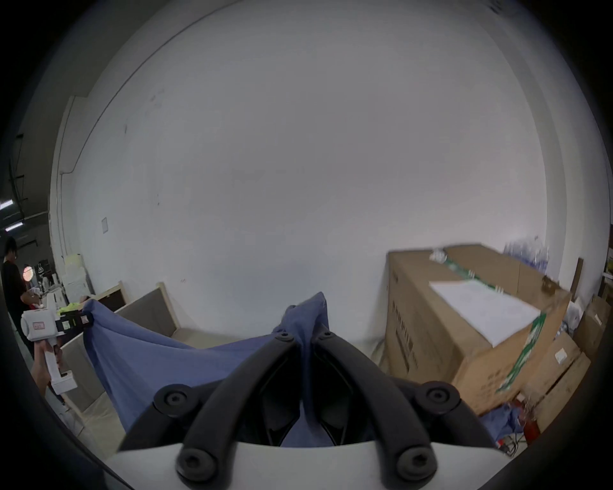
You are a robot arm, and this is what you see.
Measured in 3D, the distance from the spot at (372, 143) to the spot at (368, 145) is 2 cm.
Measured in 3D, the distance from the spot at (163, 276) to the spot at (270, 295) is 90 cm.
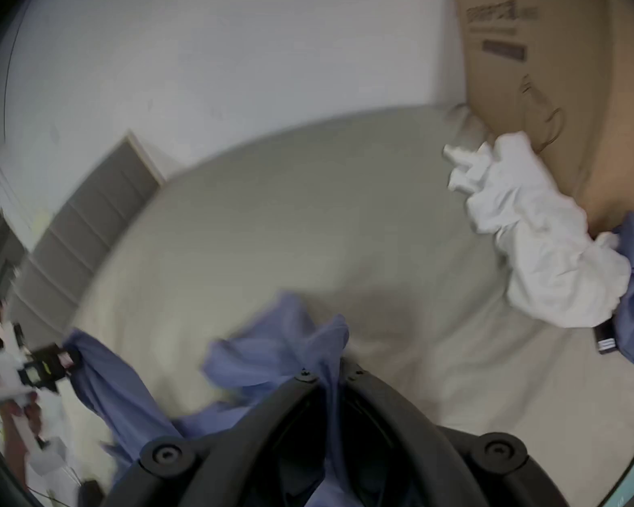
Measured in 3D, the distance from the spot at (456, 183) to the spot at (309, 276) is 26 cm.
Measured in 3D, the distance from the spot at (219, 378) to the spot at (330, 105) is 82 cm.
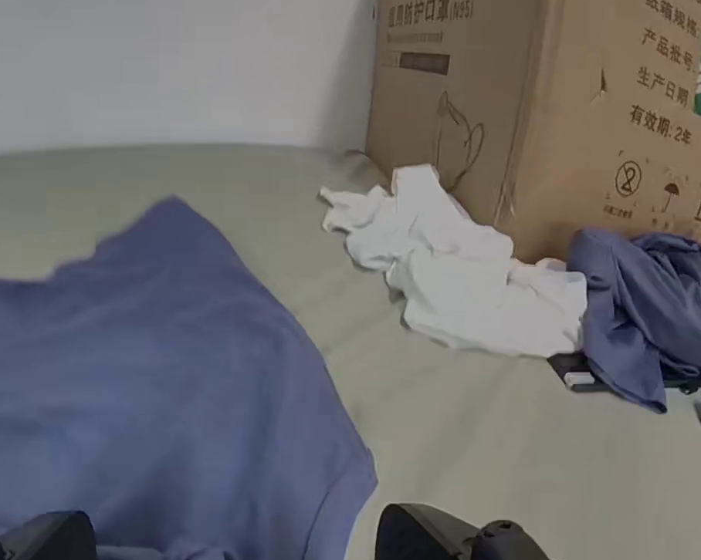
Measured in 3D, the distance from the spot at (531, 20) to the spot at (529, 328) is 28 cm.
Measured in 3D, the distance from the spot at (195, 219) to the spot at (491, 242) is 28 cm.
